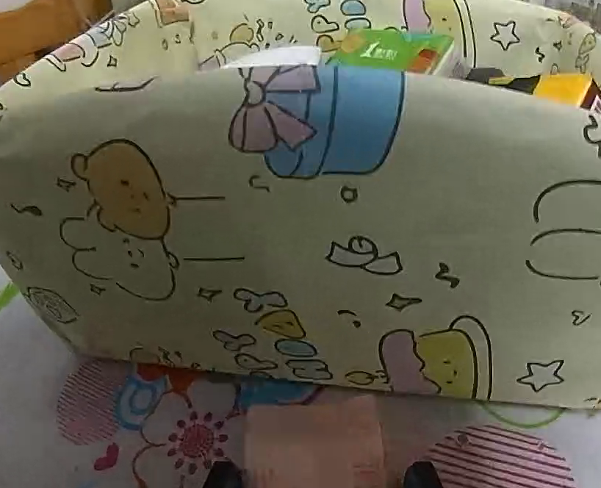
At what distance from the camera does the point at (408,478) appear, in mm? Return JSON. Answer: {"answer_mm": 101}
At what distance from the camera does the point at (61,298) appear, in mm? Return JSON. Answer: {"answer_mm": 116}
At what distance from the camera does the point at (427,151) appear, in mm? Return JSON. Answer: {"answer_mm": 73}
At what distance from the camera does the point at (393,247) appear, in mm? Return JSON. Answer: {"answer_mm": 89}
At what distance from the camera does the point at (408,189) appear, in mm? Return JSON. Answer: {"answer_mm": 79}
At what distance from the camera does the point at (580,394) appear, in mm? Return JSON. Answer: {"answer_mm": 111}
